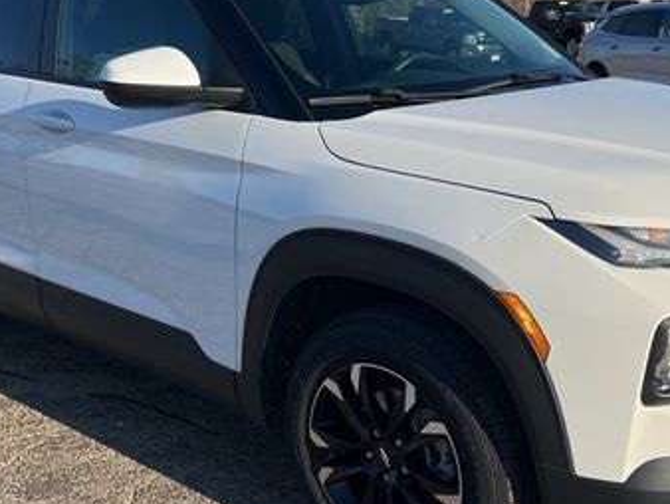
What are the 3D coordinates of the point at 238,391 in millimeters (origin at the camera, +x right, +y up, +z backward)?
(-298, -435, -3154)

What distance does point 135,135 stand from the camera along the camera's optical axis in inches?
128

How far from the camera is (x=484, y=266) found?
7.81 ft

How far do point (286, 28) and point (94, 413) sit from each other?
182 centimetres

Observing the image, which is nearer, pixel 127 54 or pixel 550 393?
pixel 550 393

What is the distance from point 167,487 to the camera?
3.49 metres

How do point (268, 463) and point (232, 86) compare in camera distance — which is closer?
point (232, 86)

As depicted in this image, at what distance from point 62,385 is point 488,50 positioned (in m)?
2.29

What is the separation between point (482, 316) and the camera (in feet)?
7.87

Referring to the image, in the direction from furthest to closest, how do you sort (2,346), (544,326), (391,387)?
1. (2,346)
2. (391,387)
3. (544,326)

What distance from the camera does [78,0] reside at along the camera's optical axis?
3735 mm

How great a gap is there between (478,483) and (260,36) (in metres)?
1.49

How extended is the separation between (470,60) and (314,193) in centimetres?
106

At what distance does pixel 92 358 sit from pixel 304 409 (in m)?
2.05

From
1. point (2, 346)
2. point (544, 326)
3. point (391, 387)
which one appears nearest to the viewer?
point (544, 326)

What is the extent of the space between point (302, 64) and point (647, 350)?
1417 millimetres

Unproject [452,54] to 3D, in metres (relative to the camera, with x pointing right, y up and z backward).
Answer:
(0.41, 0.68, -3.49)

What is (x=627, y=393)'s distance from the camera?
226 cm

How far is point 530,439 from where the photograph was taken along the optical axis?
2439mm

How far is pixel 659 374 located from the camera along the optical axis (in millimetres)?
2243

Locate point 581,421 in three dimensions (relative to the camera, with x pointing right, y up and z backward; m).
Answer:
(0.57, -0.39, -2.33)

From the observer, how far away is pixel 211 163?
3016mm

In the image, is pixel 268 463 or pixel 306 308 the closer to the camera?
pixel 306 308
